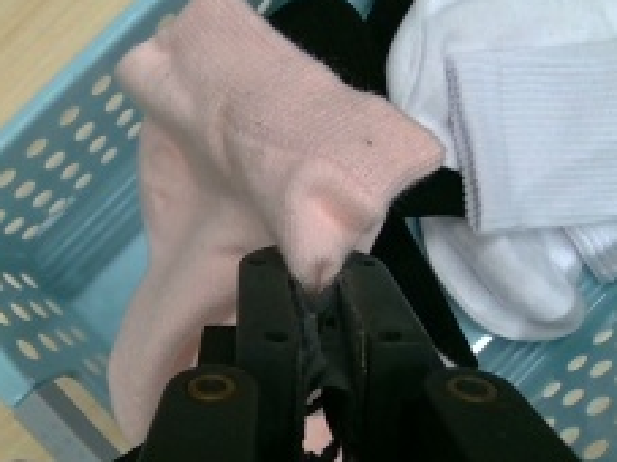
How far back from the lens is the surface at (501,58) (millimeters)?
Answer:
It's about 241 mm away.
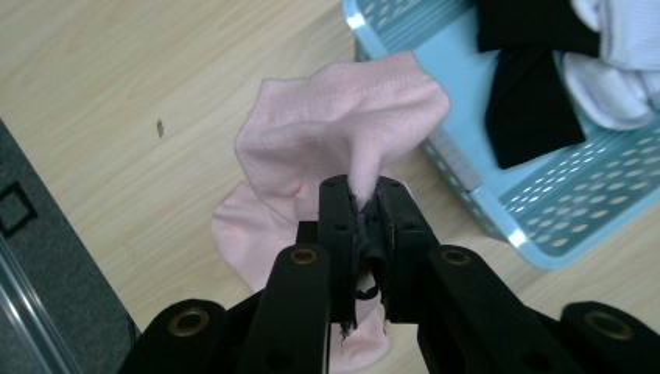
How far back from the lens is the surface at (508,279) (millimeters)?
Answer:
It's about 275 mm away.
